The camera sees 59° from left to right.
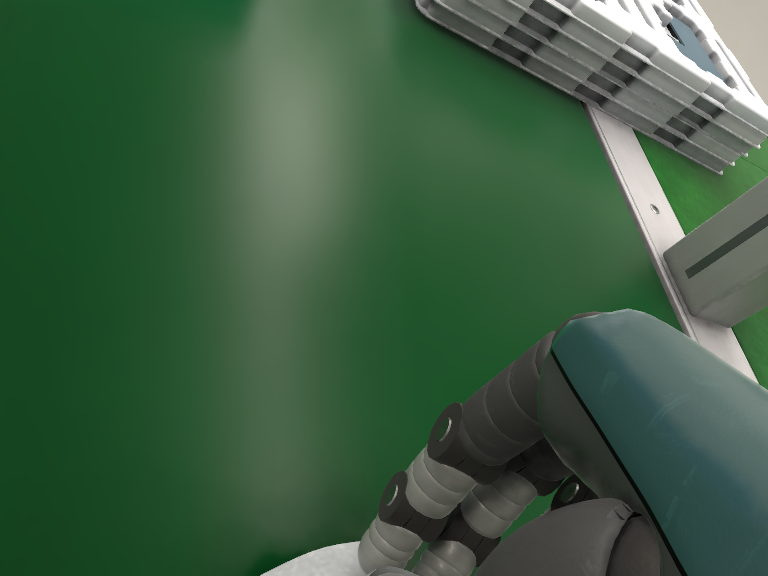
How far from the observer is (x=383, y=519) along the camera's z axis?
17.8 cm

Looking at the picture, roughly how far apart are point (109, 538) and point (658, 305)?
0.328 metres

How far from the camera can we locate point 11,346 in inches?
7.13

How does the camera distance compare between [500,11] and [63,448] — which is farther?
[500,11]

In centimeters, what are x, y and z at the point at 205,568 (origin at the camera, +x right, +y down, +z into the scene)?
(-4.6, 7.3, 17.6)

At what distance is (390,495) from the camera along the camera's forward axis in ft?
0.596

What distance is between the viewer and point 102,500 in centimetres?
17.2

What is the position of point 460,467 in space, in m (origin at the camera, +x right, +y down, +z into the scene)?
(0.019, 0.044, 0.167)

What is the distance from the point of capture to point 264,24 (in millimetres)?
336

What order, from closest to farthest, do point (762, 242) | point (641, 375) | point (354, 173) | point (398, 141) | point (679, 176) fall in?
point (641, 375), point (354, 173), point (398, 141), point (762, 242), point (679, 176)

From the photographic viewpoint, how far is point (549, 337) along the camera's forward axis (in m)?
0.148

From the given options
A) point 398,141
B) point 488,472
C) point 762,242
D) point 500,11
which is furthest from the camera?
point 500,11

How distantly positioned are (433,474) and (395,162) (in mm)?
194

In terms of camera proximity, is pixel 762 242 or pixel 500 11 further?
pixel 500 11

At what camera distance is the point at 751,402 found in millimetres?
98

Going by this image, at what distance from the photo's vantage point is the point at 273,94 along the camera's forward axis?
0.308 meters

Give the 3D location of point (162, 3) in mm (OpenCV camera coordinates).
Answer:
(-98, -126, 301)

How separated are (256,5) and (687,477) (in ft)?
1.053

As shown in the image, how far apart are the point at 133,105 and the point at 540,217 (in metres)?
0.222

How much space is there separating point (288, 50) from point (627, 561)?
300mm

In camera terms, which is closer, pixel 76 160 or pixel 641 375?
pixel 641 375

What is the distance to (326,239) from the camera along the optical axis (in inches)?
10.74

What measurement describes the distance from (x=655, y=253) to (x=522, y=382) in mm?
320
